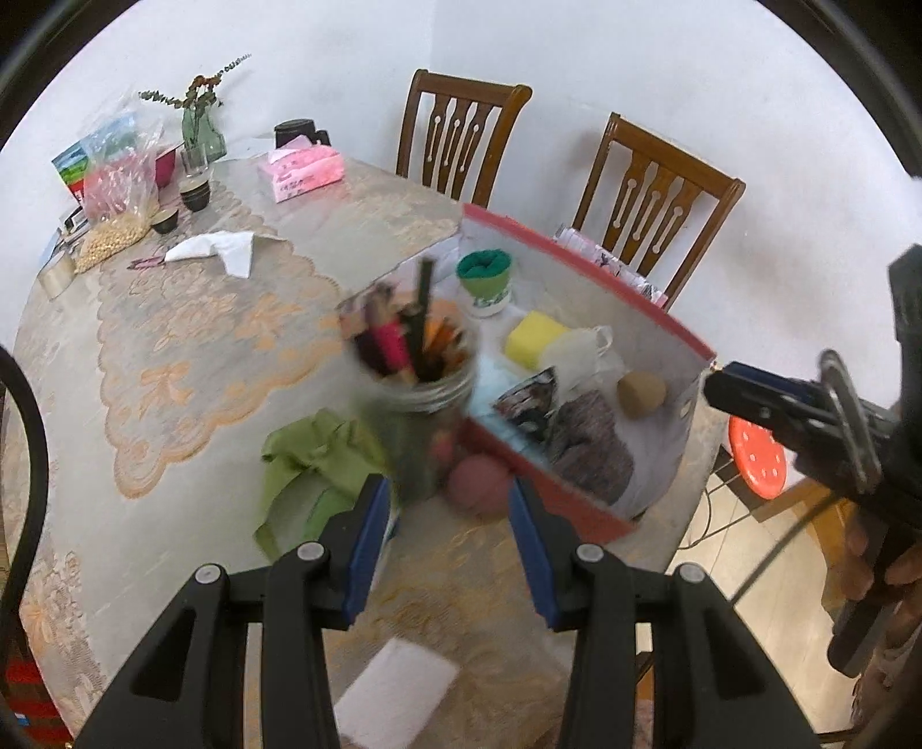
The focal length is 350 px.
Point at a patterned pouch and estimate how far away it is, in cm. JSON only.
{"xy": [531, 398], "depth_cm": 22.7}
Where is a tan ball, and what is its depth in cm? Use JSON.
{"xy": [641, 393], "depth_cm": 26.2}
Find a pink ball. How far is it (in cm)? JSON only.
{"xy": [479, 484], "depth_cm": 21.5}
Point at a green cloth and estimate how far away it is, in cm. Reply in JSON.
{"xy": [312, 461], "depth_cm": 23.1}
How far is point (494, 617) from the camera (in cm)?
19.6
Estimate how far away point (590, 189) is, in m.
0.79
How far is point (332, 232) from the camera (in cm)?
42.7
